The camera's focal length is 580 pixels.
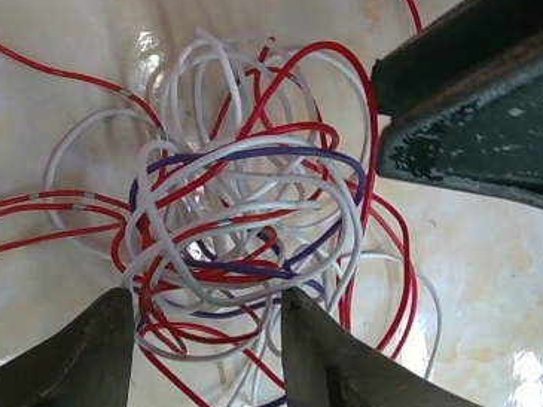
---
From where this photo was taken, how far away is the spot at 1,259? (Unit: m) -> 0.147 meters.
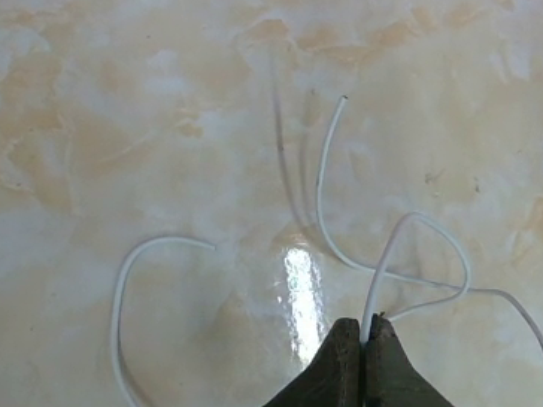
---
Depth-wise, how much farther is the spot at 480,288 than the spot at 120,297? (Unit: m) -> 0.045 meters.
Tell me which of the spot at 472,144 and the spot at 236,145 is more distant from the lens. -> The spot at 472,144.
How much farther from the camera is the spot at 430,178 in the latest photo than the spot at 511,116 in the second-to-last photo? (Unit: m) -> 0.107 meters.
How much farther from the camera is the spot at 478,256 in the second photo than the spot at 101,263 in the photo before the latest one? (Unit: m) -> 0.060 meters.
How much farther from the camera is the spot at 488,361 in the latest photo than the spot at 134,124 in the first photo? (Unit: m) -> 0.057 meters.
